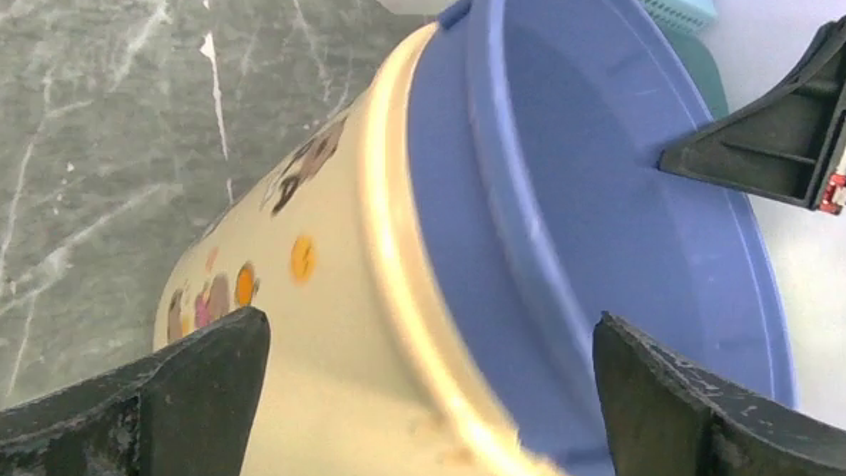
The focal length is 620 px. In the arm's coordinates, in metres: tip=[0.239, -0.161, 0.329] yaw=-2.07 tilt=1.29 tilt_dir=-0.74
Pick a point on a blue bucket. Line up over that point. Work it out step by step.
Blue bucket: at (571, 235)
Where the gripper would land: (125, 394)
Offset right in the picture: about 0.192 m
Offset up in the picture: about 0.097 m
Picture right, in the arm's axes = (cos(yaw), sin(yaw)) = (cos(-2.07), sin(-2.07)) = (-0.479, -0.878)
Picture up, in the arm's axes = (-sin(yaw), cos(yaw)) = (0.878, -0.479)
Move = offset right * picture right + offset up * picture up = 0.192 * (-0.479, -0.878) + 0.097 * (0.878, -0.479) = (-0.007, -0.215) m
Goal = tip + move = (0.239, -0.161) + (-0.007, -0.215) = (0.232, -0.376) m
Length of the move = sqrt((-0.007)^2 + (-0.215)^2) = 0.215 m
Lined up already (within 0.02 m)? 0.215 >= 0.02, so no
